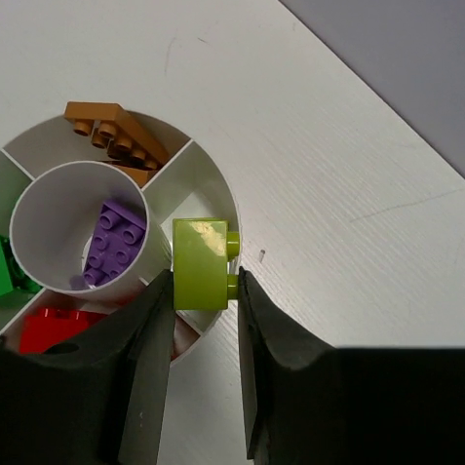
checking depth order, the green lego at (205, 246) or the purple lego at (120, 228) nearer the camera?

Pretty sure it's the green lego.

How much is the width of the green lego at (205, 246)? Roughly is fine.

0.02 m, roughly.

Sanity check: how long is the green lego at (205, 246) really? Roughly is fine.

It's 0.03 m long.

